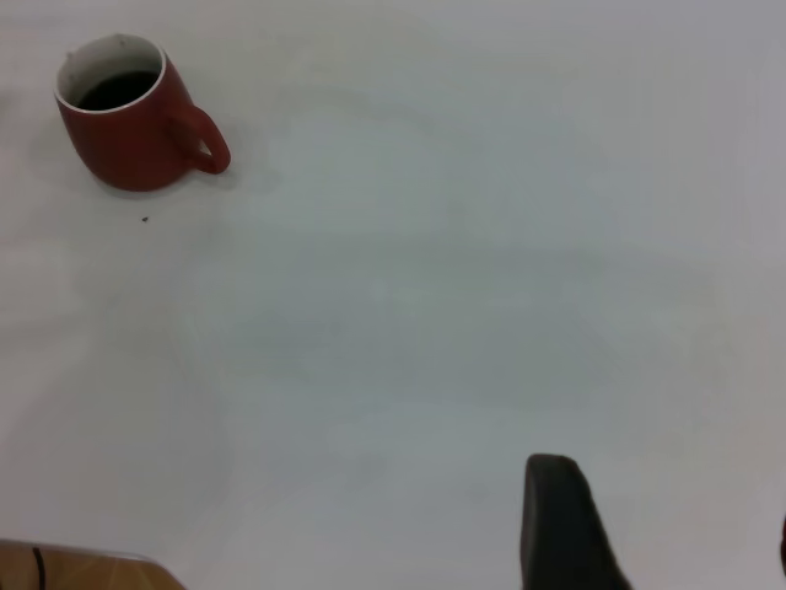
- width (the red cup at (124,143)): 8.1 cm
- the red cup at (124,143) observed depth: 47.5 cm
